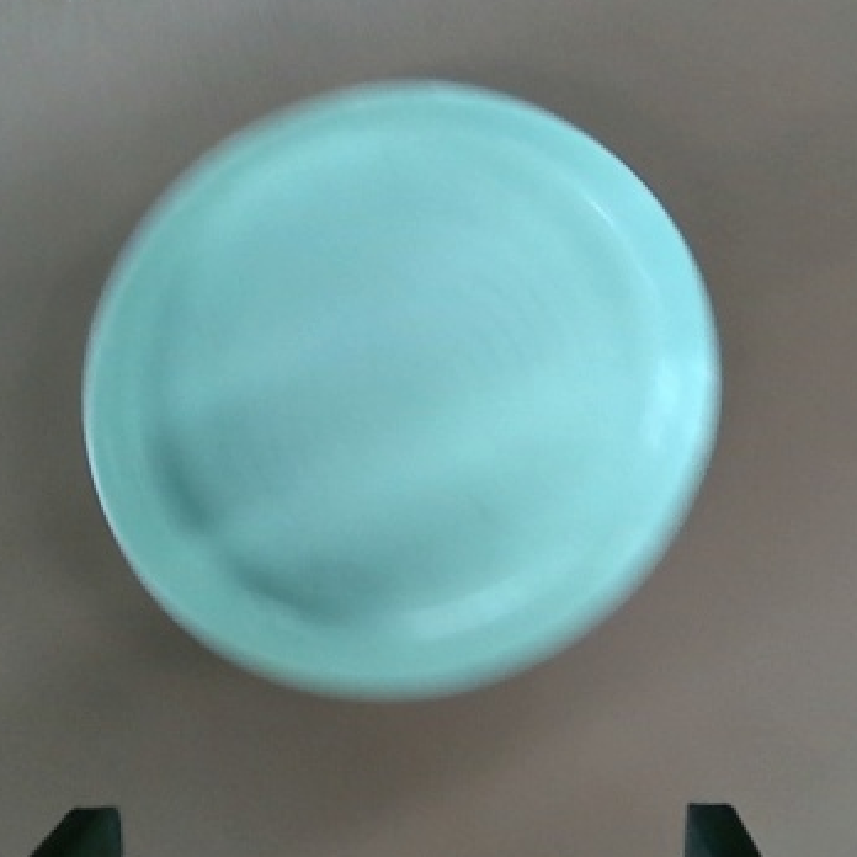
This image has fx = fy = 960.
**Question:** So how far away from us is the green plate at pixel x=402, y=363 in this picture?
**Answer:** Roughly 28.3 cm.

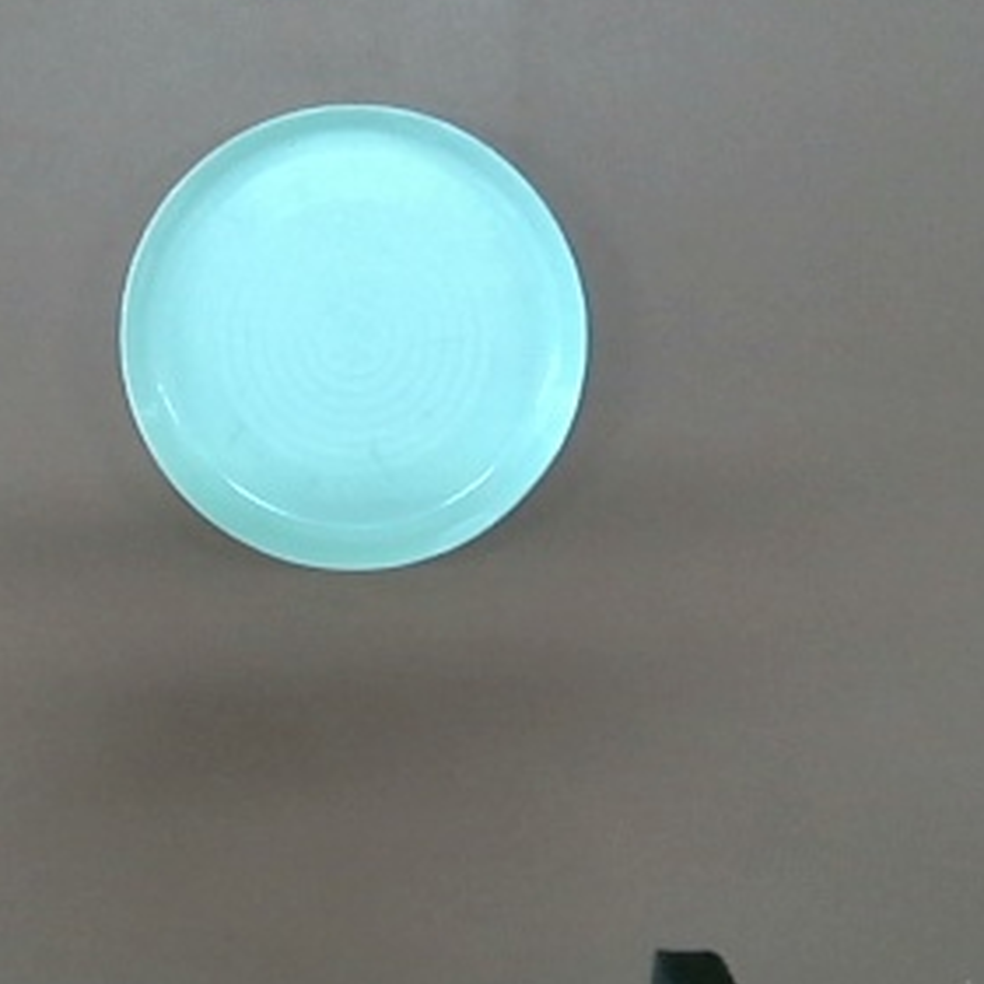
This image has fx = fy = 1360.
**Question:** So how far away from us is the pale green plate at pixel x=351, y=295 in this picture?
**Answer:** Roughly 54.5 cm.

